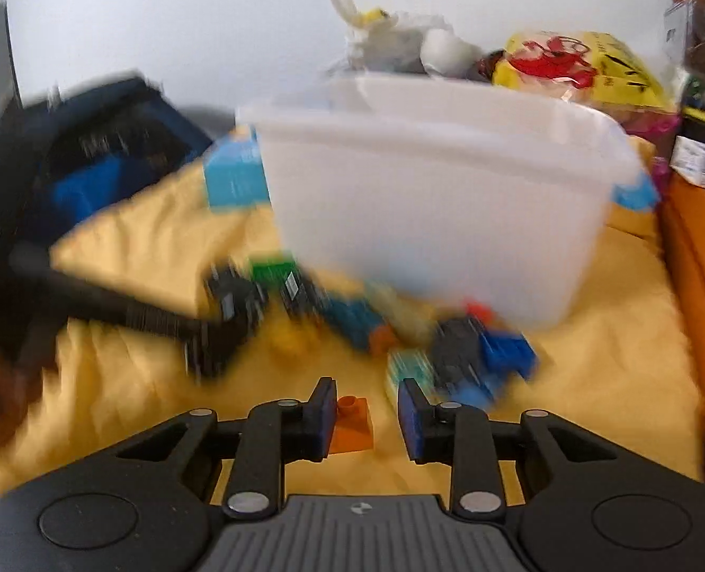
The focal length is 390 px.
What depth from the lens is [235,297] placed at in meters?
0.290

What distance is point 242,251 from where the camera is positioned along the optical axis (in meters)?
0.356

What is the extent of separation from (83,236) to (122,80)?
0.460m

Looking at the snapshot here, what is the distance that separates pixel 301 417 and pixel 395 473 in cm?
11.4

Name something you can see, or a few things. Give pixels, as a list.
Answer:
- orange brick (354, 424)

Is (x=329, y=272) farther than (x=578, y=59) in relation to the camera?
No

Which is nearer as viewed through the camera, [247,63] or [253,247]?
[253,247]

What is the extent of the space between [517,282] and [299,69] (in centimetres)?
79.2

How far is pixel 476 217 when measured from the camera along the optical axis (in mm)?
231

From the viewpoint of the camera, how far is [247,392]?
0.772ft

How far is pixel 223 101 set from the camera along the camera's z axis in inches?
37.55

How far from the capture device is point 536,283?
24.0 centimetres

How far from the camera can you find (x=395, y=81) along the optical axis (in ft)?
1.147

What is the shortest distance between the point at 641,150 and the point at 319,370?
1.234ft

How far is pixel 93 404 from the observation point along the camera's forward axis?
0.722 ft

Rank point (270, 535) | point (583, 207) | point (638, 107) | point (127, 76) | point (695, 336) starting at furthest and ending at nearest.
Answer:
point (127, 76), point (638, 107), point (695, 336), point (583, 207), point (270, 535)

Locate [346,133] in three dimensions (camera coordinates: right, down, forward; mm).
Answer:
(-4, -91, 224)

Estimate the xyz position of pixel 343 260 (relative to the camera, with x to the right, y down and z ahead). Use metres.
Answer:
(-0.007, -0.020, 0.308)
